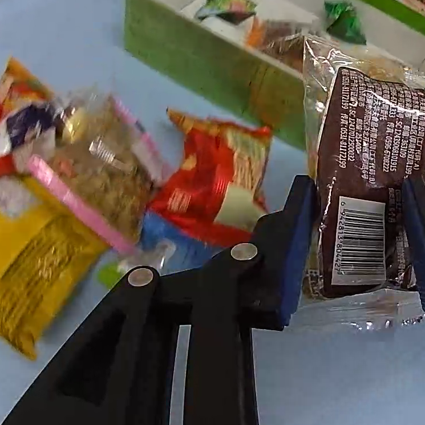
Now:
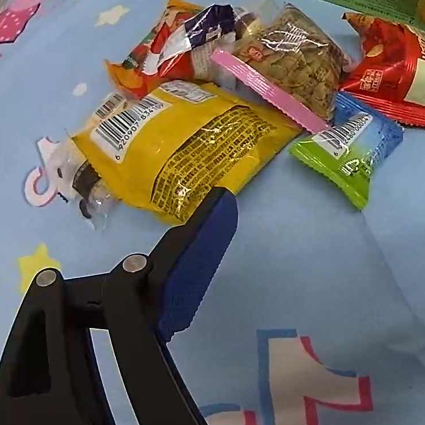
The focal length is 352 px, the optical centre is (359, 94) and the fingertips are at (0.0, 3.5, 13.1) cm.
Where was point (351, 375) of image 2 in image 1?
out of view
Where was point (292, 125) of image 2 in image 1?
[103, 242]
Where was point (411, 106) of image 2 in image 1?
[219, 227]
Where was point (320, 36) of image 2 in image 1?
[126, 157]
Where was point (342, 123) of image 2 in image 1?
[148, 249]
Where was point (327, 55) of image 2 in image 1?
[132, 179]
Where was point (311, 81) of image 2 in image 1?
[116, 205]
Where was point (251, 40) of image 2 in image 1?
[62, 152]
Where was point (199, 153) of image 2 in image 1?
[20, 279]
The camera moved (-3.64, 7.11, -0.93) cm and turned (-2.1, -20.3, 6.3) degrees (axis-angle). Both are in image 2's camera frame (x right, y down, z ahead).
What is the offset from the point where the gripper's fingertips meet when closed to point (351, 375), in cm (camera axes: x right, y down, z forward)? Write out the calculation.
Same point in image 1: out of view, so can't triangulate
Estimated depth ~ 12.2 cm
Right of the camera ~ -0.4 cm
Down from the camera ~ 12.7 cm
From the fingertips = (right, down, depth) - fingertips = (-0.4, 12.7, 12.2) - (0.0, 3.5, 13.1) = (-0.4, 9.2, -0.9) cm
Between the fingers? no
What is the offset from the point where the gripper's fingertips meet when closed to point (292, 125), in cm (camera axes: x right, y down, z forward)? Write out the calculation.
Same point in image 1: (103, 242)
Lens distortion: too large to triangulate
Estimated depth ~ 20.7 cm
Right of the camera = (x - centre x) * depth / focal length = (292 - 359) * 20.7 / 352 = -3.9 cm
Down from the camera = (y - centre y) * depth / focal length = (125 - 94) * 20.7 / 352 = 1.8 cm
From the fingertips = (right, down, depth) - fingertips = (-3.9, 1.8, 20.7) - (0.0, 3.5, 13.1) = (-3.9, -1.7, 7.6) cm
Between the fingers? no
